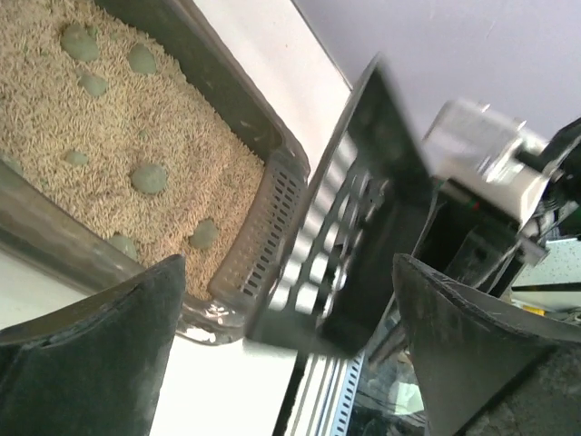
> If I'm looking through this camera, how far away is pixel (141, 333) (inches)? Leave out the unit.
4.2
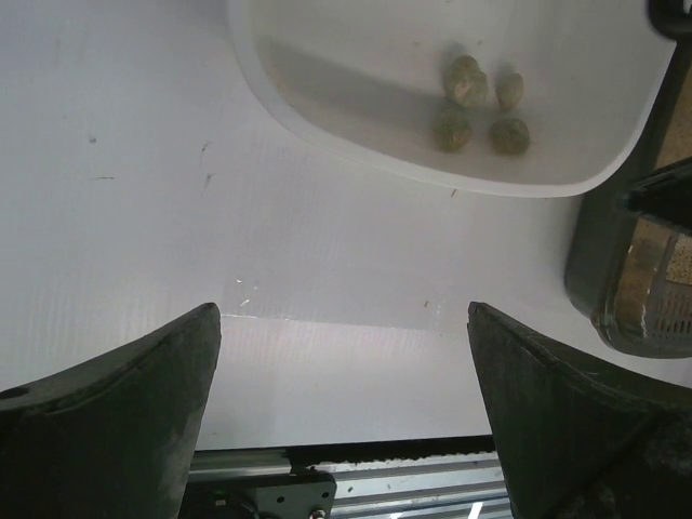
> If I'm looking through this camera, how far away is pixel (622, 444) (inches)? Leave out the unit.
2.6
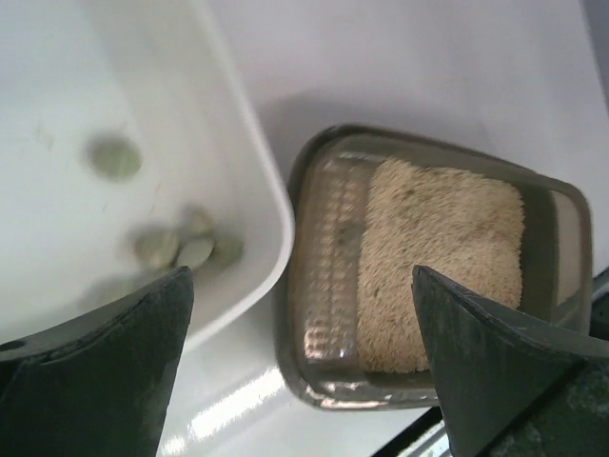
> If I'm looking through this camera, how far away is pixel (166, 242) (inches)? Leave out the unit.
12.2
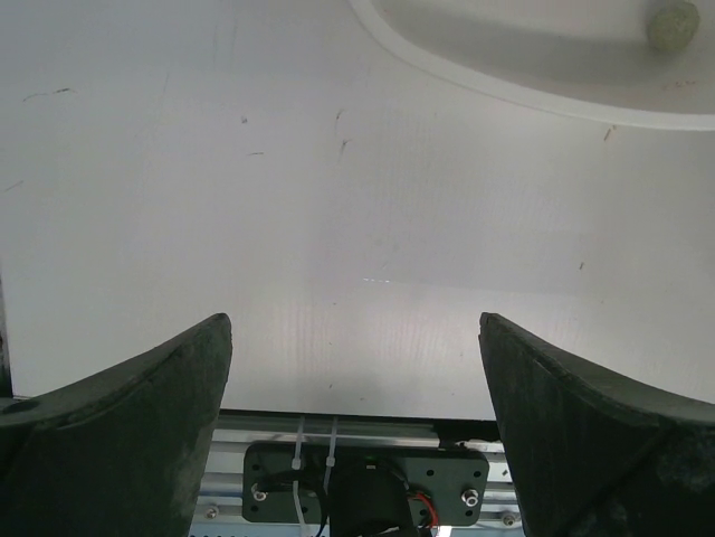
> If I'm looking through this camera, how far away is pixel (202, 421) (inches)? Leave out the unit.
4.8
